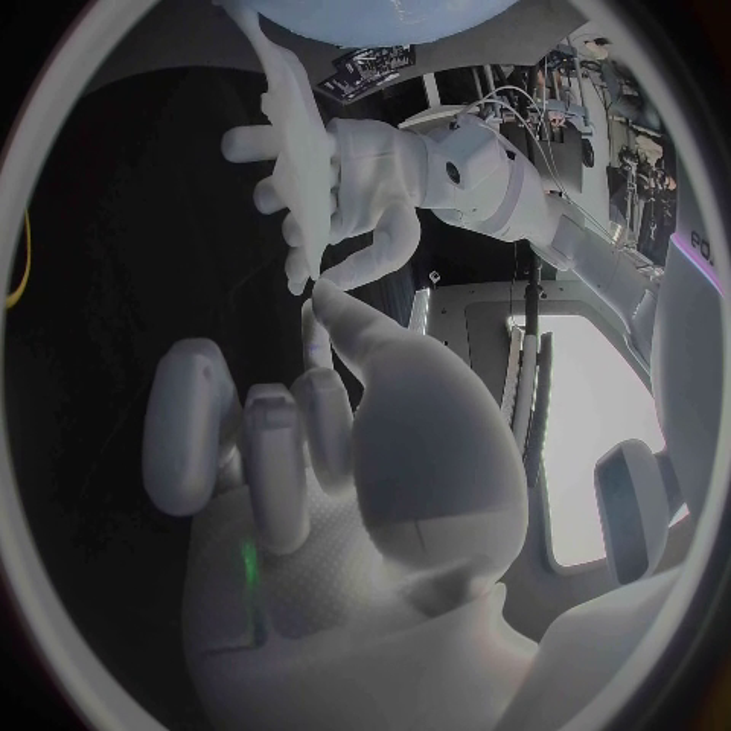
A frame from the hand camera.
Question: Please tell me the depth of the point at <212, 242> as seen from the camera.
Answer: approximately 415 mm

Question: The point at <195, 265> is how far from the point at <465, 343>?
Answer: approximately 2245 mm

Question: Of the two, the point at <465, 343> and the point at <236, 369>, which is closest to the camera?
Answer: the point at <236, 369>

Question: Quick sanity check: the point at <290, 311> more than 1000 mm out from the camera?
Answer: no

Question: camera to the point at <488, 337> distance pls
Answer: approximately 1937 mm

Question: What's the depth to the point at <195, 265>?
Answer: approximately 383 mm

